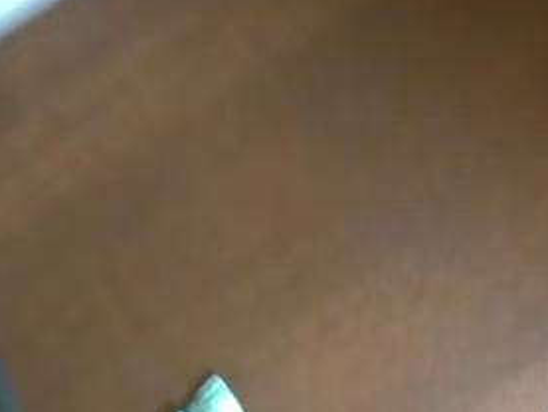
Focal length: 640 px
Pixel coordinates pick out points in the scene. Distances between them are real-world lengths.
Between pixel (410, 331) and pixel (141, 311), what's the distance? roughly 181 mm
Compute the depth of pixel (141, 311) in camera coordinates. roughly 441 mm
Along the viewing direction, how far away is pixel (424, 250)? roughly 435 mm
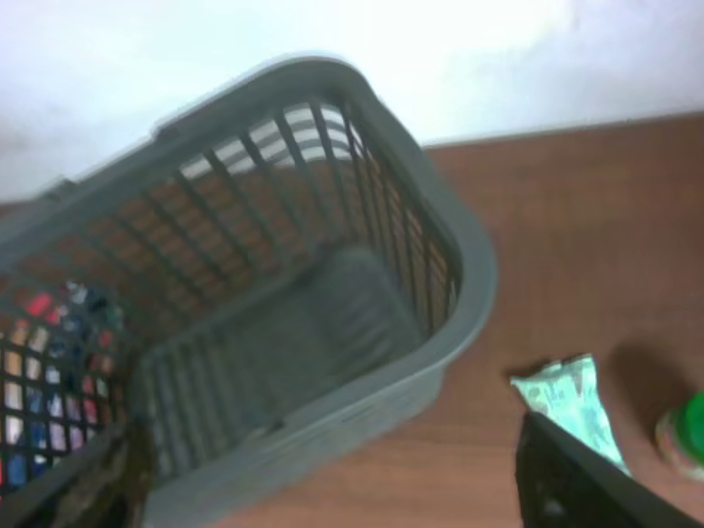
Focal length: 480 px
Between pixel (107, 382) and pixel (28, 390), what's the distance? roughly 99 mm
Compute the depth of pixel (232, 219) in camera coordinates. roughly 570 mm
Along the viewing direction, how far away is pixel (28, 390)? roughly 509 mm
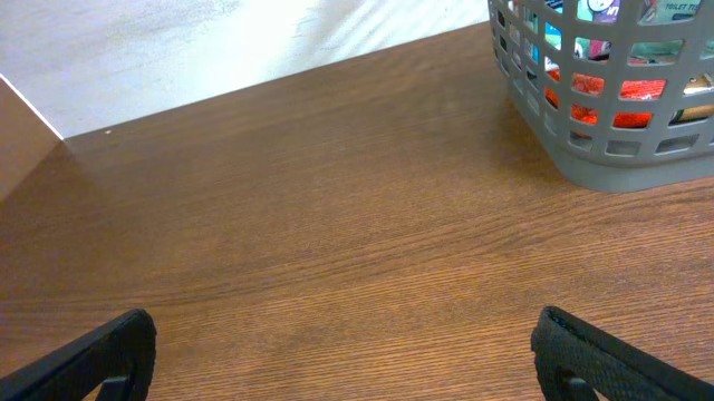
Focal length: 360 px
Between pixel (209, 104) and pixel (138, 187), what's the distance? roughly 200 mm
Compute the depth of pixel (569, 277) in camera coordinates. roughly 239 mm
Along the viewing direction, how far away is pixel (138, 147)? roughly 556 mm
